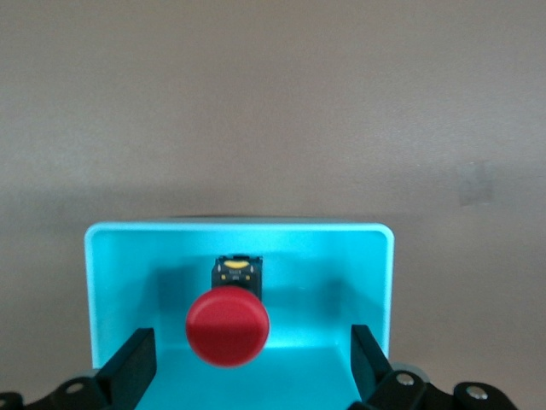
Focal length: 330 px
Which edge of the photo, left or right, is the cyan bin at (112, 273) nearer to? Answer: left
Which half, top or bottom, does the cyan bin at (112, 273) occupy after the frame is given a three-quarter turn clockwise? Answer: bottom
